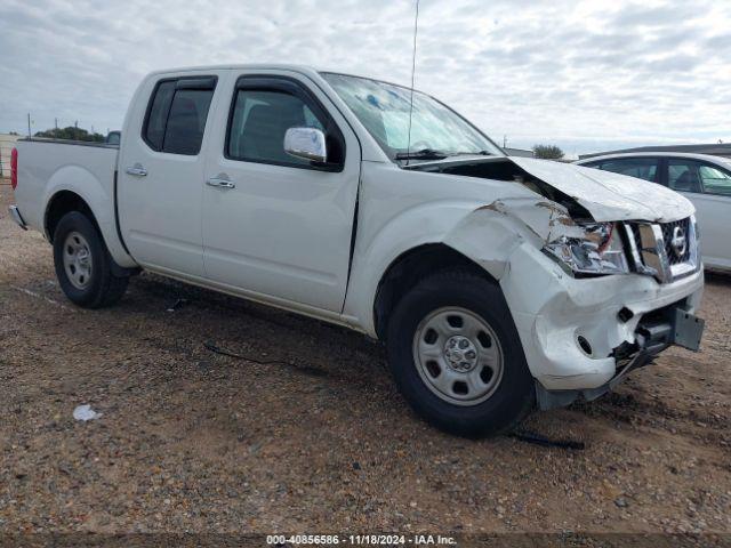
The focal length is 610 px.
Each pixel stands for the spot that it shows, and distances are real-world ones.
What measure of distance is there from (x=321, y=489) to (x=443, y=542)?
0.63m

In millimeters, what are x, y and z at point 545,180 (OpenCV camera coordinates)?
(869, -450, 2953)

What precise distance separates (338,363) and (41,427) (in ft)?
6.21

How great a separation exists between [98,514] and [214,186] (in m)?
2.28

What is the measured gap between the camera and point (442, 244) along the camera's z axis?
10.4 ft

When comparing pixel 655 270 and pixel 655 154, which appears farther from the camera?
pixel 655 154

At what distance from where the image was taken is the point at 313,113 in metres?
3.82

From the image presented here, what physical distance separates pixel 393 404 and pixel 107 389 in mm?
1773

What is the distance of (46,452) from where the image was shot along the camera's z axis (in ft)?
9.96

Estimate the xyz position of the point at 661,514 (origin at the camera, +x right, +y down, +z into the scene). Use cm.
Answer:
(129, 104, 265)

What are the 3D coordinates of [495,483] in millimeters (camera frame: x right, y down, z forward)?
(609, 985, 2873)

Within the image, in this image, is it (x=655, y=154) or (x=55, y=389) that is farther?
(x=655, y=154)

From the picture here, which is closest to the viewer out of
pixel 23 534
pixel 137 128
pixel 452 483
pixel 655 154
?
pixel 23 534

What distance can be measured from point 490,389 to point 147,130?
11.0 ft

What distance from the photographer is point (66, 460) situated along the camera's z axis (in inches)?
117

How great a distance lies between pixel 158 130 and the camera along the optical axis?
472 cm

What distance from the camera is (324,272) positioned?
3668 millimetres

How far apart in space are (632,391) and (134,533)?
3.07 metres

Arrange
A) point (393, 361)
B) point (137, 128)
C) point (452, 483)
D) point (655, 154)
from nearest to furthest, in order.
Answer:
1. point (452, 483)
2. point (393, 361)
3. point (137, 128)
4. point (655, 154)

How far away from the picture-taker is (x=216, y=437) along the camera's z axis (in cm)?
325

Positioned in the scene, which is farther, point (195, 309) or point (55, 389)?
point (195, 309)

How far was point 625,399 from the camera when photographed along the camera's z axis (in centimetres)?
384

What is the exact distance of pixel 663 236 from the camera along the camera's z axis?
3.17m
